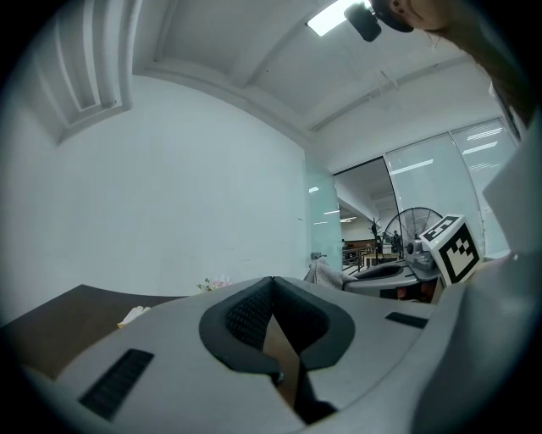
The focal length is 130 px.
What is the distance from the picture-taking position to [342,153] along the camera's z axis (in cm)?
222.0

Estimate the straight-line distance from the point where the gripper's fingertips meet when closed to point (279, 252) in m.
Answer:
1.152

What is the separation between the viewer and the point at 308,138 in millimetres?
2488

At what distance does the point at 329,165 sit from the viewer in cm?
242.0

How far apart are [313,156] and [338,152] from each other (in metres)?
0.519

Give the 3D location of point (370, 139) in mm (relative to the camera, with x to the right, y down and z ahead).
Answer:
(1776, -1406, 1799)

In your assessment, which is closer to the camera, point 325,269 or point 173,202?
point 325,269

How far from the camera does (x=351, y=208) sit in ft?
11.132

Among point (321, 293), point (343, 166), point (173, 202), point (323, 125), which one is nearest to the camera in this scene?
point (321, 293)

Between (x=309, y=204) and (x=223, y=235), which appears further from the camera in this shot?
(x=309, y=204)

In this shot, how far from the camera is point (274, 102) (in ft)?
6.544

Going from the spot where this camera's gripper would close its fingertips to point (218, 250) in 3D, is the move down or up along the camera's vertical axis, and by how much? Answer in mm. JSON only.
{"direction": "down", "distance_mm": 197}

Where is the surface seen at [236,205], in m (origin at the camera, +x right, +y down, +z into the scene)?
(-0.304, -0.089, 1.040)

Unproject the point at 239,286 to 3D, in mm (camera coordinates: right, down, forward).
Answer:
(-25, 52, 86)

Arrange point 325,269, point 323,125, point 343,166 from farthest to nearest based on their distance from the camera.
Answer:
point 323,125
point 343,166
point 325,269

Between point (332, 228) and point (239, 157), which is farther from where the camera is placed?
point (332, 228)

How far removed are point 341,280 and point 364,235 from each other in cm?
441.1

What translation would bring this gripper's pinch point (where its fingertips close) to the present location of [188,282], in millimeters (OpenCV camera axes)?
(-565, 384, 588)

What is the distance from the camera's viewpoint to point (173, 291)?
0.623 metres

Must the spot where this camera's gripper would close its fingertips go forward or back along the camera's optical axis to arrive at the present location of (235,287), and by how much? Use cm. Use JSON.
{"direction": "back", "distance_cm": 2.6}

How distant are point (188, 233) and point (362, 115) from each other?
3.383m

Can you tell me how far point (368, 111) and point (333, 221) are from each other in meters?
2.382

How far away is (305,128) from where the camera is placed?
97.61 inches

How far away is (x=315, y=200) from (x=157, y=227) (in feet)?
5.866

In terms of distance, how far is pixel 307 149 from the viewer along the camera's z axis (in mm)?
2375

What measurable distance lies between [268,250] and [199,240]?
0.602 meters

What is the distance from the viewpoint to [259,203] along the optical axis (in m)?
1.190
